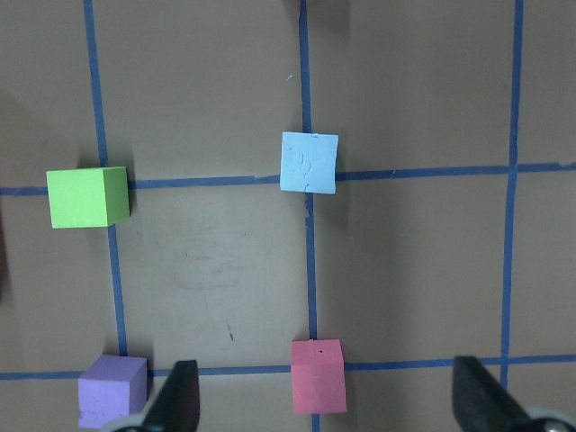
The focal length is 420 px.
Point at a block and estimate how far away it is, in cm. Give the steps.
Position in the image: (88, 197)
Opposite edges: (86, 168), (90, 226)
Size in the image = sqrt((90 - 86)^2 + (226 - 168)^2) = 58 px
Physical size: about 6.2 cm
Distance = focal length * physical size / size in the image = 420 * 6.2 / 58 = 44.9 cm
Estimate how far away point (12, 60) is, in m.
0.48
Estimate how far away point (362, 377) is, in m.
0.53
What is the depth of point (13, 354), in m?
0.53
